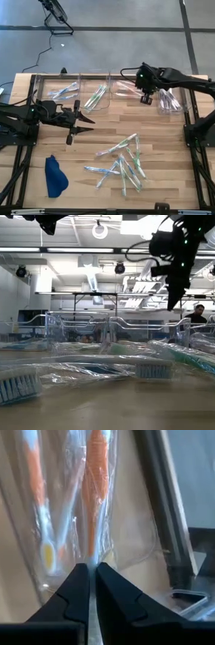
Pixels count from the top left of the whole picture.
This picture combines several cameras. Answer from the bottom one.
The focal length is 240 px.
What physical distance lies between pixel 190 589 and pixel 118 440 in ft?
0.60

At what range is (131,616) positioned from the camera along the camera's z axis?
6.3cm

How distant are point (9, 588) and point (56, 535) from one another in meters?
0.07

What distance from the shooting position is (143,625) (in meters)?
0.06

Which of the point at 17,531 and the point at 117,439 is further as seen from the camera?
the point at 117,439

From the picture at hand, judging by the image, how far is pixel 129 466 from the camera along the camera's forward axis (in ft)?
0.86

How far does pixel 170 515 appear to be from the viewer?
0.910 ft

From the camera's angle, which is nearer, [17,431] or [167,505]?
[17,431]

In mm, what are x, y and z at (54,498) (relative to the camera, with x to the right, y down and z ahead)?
(-50, -37, 217)

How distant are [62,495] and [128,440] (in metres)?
0.10

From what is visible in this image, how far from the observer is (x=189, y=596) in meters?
0.29

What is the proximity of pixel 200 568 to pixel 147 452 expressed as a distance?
145 mm

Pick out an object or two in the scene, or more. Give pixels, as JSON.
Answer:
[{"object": "wrapped orange-handled toothbrush", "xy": [93, 472]}]

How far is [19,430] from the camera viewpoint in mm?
206

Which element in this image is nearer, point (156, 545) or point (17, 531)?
point (17, 531)

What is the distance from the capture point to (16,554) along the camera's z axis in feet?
0.70

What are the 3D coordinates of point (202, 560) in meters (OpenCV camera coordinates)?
(0.108, 0.026, 0.294)

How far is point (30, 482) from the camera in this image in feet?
0.70
